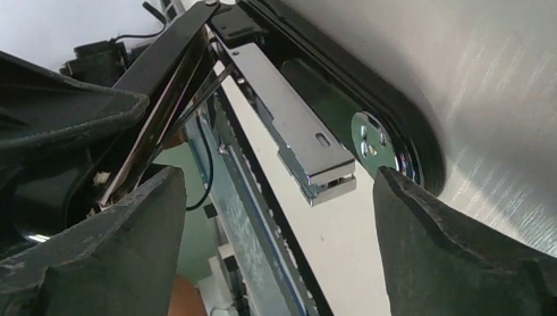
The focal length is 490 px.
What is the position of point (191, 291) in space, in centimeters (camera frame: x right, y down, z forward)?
(-20.9, 31.7, 119.7)

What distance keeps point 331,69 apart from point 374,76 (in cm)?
1.6

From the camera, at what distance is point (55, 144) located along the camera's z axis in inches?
6.43

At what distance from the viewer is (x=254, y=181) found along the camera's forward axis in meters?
0.480

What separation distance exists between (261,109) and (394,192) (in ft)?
0.253

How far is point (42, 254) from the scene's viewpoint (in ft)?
0.277

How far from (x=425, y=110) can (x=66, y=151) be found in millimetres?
120

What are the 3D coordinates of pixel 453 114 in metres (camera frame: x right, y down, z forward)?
(0.049, -0.012, 0.135)

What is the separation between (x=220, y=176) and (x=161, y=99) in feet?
1.722

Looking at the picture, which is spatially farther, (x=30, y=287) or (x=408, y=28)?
(x=408, y=28)

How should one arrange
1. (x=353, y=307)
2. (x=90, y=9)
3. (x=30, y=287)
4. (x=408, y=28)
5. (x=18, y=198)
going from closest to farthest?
(x=30, y=287) < (x=408, y=28) < (x=18, y=198) < (x=353, y=307) < (x=90, y=9)

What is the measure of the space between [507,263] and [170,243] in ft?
0.264

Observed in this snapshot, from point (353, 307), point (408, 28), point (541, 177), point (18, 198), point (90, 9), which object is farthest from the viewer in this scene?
point (90, 9)

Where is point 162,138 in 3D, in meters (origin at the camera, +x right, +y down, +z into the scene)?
(-0.048, -0.008, 0.201)

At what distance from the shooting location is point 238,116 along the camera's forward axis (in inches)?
18.16

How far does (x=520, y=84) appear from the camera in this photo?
10.7cm

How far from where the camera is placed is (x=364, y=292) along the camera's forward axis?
0.901 feet

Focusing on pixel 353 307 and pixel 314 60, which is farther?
pixel 353 307

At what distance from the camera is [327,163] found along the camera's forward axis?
15.1 centimetres

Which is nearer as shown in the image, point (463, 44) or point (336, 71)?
point (463, 44)

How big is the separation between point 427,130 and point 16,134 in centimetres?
13.6

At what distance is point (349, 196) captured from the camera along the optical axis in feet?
0.788

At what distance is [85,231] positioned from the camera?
9.6 centimetres
